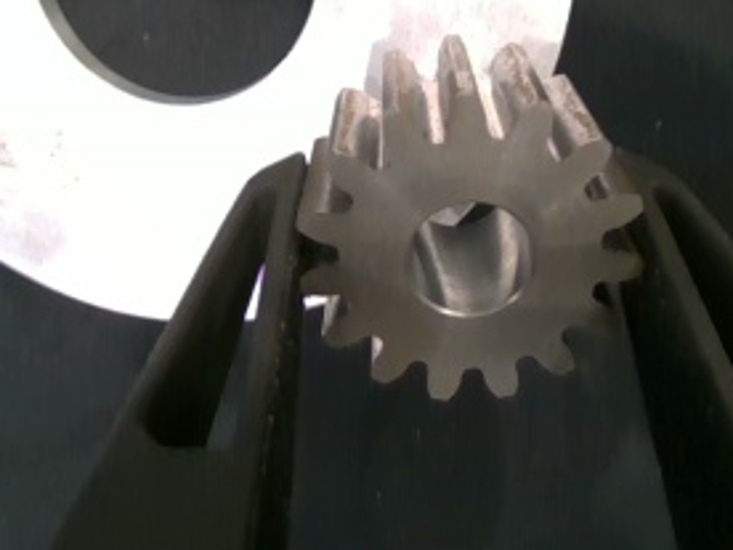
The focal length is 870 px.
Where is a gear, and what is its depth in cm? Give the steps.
Location: (444, 285)
Edge pixels: (331, 132), (603, 321)
Size in pixels = √((603 - 331)² + (321 - 132)²) = 331 px
Actual size ≈ 4.0 cm
Depth = focal length × actual size / size in pixels = 870 × 4.0 / 331 = 10.5 cm
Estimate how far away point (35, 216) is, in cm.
16.6
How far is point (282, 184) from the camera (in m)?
0.11
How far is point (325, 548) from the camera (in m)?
0.20
